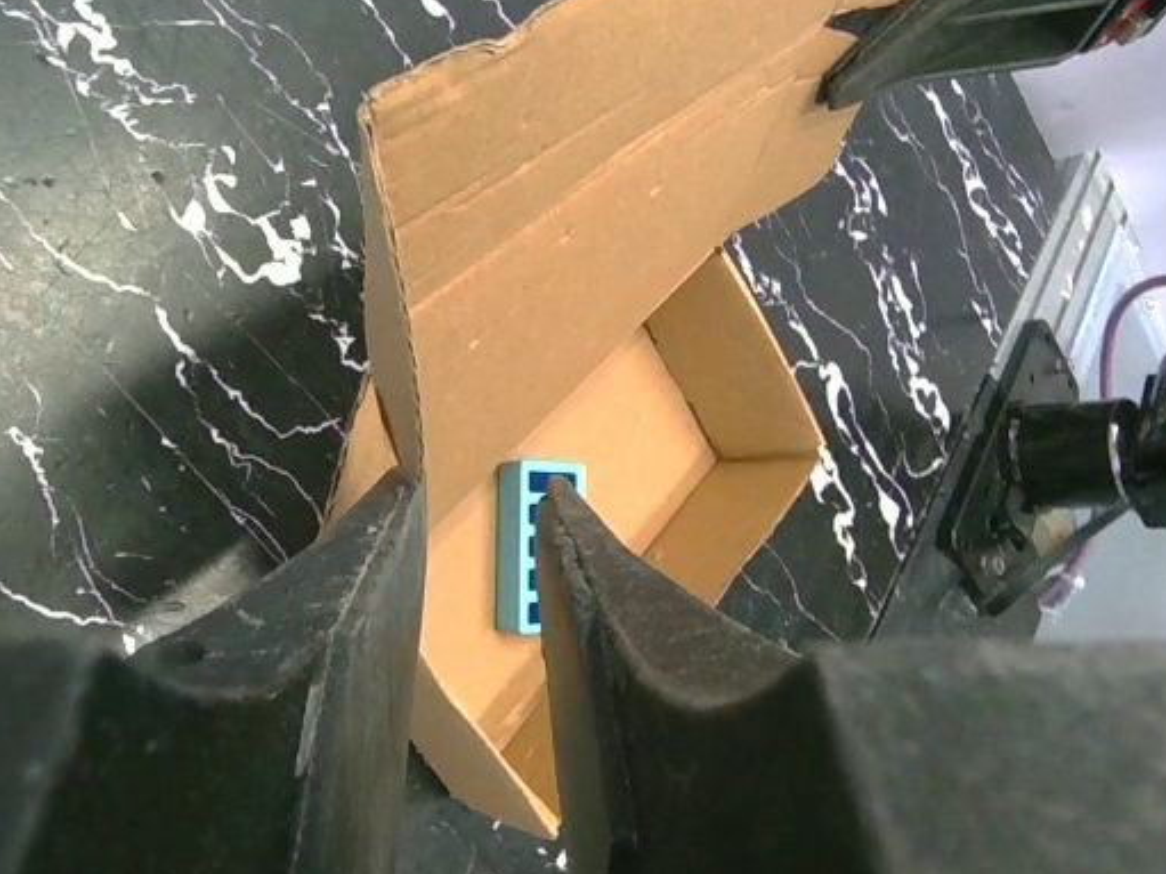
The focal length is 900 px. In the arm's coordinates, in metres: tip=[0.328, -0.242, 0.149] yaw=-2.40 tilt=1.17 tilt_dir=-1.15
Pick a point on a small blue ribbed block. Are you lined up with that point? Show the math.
Small blue ribbed block: at (521, 478)
Going straight down, the gripper lands at: (203, 518)
Offset right in the picture ≈ 0.103 m
Offset up in the picture ≈ 0.017 m
Picture right, in the arm's axes = (cos(yaw), sin(yaw)) = (cos(-2.40), sin(-2.40)) = (-0.737, -0.675)
Picture up, in the arm's axes = (-sin(yaw), cos(yaw)) = (0.675, -0.737)
Move = offset right × picture right + offset up × picture up = 0.103 × (-0.737, -0.675) + 0.017 × (0.675, -0.737) = (-0.064, -0.082) m
New position = tip + move = (0.328, -0.242) + (-0.064, -0.082) = (0.264, -0.324) m
Length of the move = √((-0.064)² + (-0.082)²) = 0.104 m
Lined up (within 0.02 m)? 0.104 ≥ 0.02, so no
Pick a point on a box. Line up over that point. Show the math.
Box: at (592, 247)
Going straight down, the gripper lands at: (203, 518)
Offset right in the picture ≈ 0.057 m
Offset up in the picture ≈ 0.065 m
Picture right, in the arm's axes = (cos(yaw), sin(yaw)) = (cos(-2.40), sin(-2.40)) = (-0.737, -0.675)
Picture up, in the arm's axes = (-sin(yaw), cos(yaw)) = (0.675, -0.737)
Move = offset right × picture right + offset up × picture up = 0.057 × (-0.737, -0.675) + 0.065 × (0.675, -0.737) = (0.002, -0.086) m
New position = tip + move = (0.328, -0.242) + (0.002, -0.086) = (0.330, -0.328) m
Length of the move = √(0.002² + (-0.086)²) = 0.086 m
Already lined up (within 0.02 m)? 0.086 ≥ 0.02, so no
